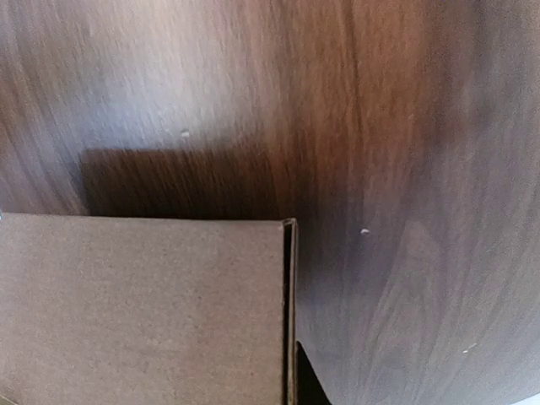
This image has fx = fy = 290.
Checking: how far is the spot at pixel 346,237 from my camera right now?
Roughly 10.4 cm from the viewpoint.
whats closer to the camera the spot at pixel 202,57 or the spot at pixel 70,186
The spot at pixel 202,57 is nearer.
Find the distance between the spot at pixel 356,371 and the camera.
About 15.4 cm from the camera.
Which would the camera see as farther away: the spot at pixel 505,227 or the spot at pixel 437,78?
The more distant is the spot at pixel 505,227.
For this image, determine the depth of the spot at pixel 30,132.
It's about 9.7 cm away.
I'd like to know the distance between the spot at pixel 70,186 and the spot at pixel 437,78.
~15.5 cm
How much is the distance from the spot at pixel 202,57 to the spot at pixel 30,132?
About 9.4 cm apart.
